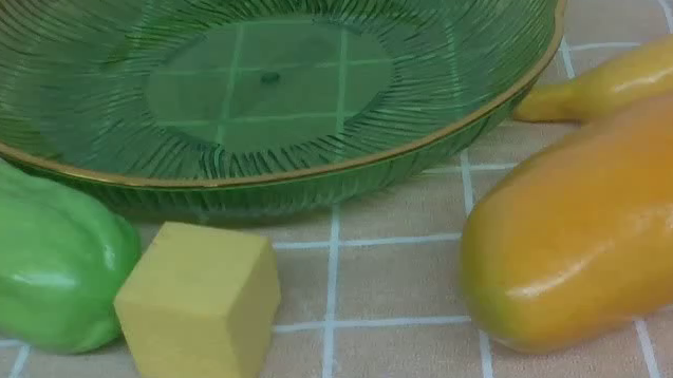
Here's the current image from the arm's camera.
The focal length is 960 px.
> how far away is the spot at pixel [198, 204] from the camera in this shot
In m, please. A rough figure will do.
0.32 meters.
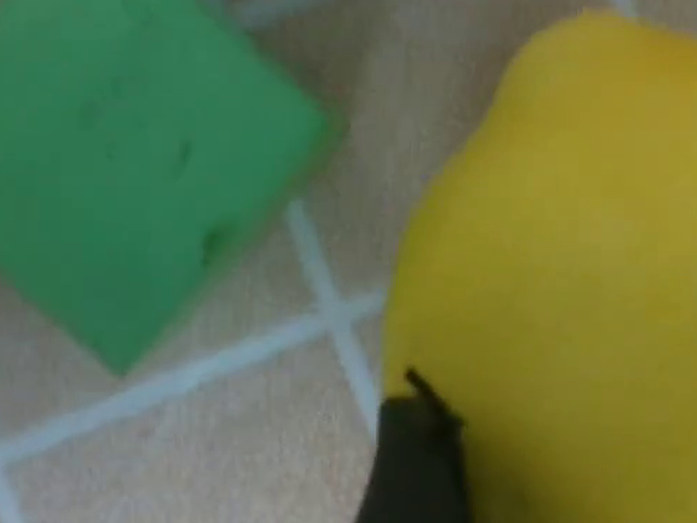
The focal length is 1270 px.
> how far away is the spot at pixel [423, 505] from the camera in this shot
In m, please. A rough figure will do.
0.09 meters.
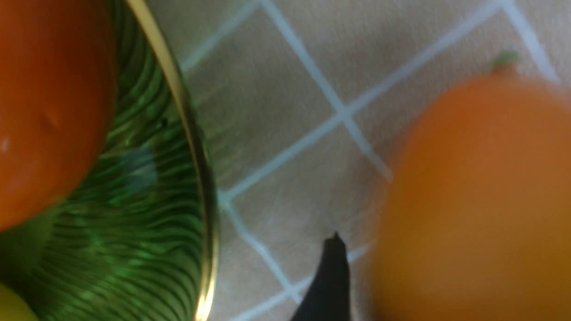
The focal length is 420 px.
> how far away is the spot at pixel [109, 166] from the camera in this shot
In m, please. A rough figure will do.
0.14 meters.
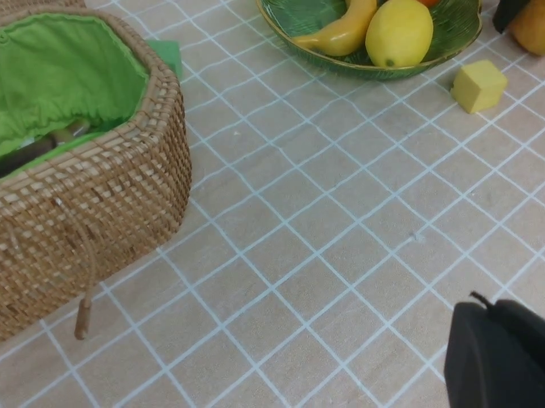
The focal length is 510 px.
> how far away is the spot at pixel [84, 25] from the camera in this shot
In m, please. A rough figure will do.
0.39 meters.
